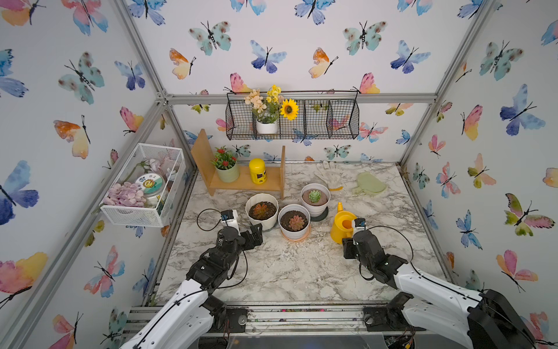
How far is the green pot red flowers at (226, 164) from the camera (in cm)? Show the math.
Opposite edges: (215, 169), (236, 159)
True size ≈ 10.4 cm
Size in pixels = √((236 − 215)² + (169 − 159)²) = 23 px
Focal length ≈ 220 px
Distance from the camera = focal length × true size / size in pixels = 220 × 10.4 / 23 = 99.5 cm
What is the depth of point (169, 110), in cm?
97.6
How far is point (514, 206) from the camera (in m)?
0.638
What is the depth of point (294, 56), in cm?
85.1
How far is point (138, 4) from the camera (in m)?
0.717
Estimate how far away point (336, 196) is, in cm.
109.7
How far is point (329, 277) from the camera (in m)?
0.850
